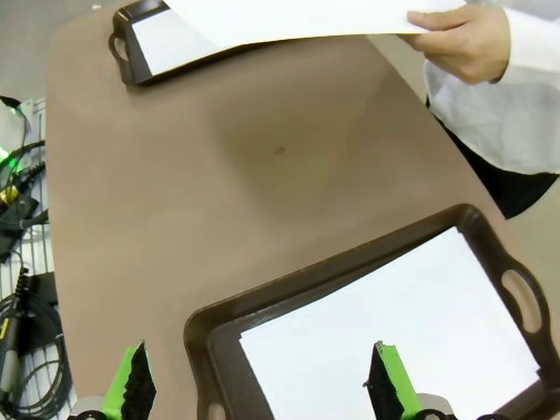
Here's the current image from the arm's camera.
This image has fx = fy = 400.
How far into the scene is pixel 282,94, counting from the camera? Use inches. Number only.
24.1
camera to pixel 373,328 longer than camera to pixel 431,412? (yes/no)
yes
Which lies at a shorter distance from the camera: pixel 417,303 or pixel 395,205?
pixel 417,303
